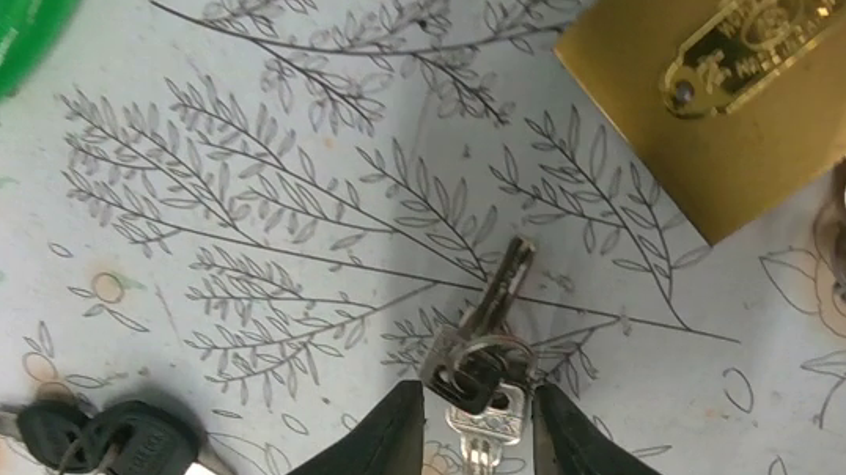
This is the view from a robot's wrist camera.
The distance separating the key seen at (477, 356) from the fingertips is 0.4in.
